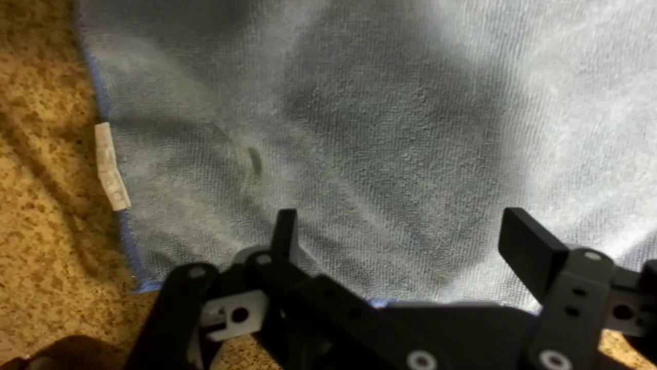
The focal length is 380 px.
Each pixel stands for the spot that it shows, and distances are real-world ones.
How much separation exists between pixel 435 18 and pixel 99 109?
178 mm

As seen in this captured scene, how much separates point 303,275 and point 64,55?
182 millimetres

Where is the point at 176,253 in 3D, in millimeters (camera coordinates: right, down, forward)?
(-91, 40, 223)

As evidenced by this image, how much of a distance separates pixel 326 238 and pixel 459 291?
83 mm

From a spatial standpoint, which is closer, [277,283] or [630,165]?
[277,283]

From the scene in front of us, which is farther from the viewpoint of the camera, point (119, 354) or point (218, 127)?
point (119, 354)

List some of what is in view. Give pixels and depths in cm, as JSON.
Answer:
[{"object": "small white tag", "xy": [112, 166], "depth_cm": 19.8}]

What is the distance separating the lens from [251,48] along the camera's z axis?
0.19 metres

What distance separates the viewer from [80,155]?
209 mm

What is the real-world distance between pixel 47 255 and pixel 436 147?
238mm

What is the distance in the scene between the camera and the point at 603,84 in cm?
18.1

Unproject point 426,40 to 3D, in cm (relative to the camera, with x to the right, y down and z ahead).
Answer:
(4.6, -7.0, 18.0)

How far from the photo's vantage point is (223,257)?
0.726ft

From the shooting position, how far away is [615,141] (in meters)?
0.19

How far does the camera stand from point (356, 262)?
0.22 metres

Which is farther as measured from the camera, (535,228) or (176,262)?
(176,262)

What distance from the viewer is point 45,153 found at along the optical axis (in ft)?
0.69

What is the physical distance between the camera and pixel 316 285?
0.09 m
